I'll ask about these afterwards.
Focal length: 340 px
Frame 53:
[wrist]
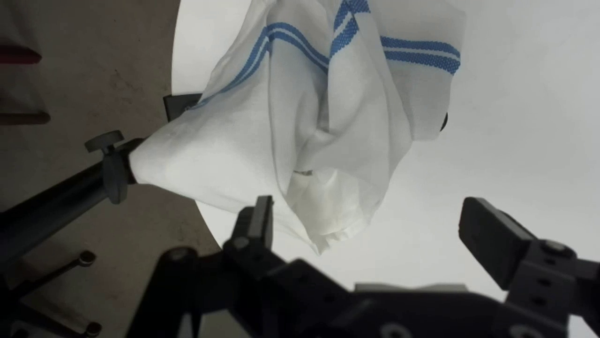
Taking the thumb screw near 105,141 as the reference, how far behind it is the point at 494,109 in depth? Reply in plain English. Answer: The camera's distance to the point at 494,109 is greater than its distance to the thumb screw near 105,141 by 13.4 cm.
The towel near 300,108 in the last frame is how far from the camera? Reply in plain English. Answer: Relative to the camera, the towel near 300,108 in the last frame sits at a depth of 22.8 cm.
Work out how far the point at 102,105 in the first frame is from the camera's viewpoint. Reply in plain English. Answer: The point at 102,105 in the first frame sits 132.3 cm from the camera.
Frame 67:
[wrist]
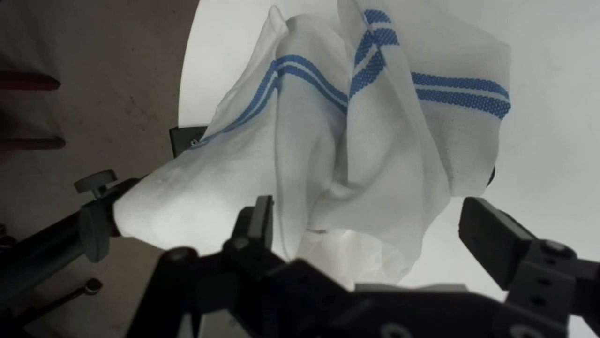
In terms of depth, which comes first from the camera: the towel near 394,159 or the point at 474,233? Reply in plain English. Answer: Depth-wise, of the towel near 394,159 and the point at 474,233, the nearer is the point at 474,233.
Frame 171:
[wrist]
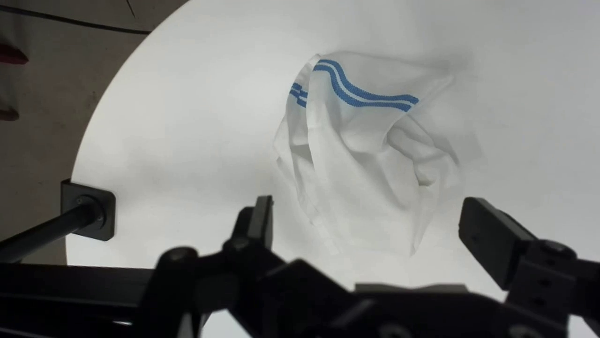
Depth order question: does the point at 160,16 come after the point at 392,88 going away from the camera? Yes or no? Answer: yes
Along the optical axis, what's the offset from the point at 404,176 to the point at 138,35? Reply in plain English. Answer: The difference in camera distance, the point at 138,35 minus the point at 404,176, is 82.2 cm.
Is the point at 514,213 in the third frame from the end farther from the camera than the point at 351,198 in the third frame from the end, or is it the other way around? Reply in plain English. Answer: Of the point at 514,213 in the third frame from the end and the point at 351,198 in the third frame from the end, the one sitting further away is the point at 514,213 in the third frame from the end.
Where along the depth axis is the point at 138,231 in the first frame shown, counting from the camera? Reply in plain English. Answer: Looking through the camera, the point at 138,231 in the first frame shown is about 145.6 cm away.
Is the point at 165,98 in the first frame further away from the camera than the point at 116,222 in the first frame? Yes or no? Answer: no
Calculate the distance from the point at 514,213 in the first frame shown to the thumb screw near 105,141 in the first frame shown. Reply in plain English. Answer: A string stretched from the point at 514,213 in the first frame shown to the thumb screw near 105,141 in the first frame shown would measure 54.6 cm.
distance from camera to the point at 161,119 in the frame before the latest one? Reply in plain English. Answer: The camera's distance to the point at 161,119 in the frame before the latest one comes out to 128.3 cm.
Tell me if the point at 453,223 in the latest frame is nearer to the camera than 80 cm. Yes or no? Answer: yes
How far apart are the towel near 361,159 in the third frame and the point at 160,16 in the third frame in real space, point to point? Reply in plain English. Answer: The vector from the towel near 361,159 in the third frame to the point at 160,16 in the third frame has a length of 109.9 cm.
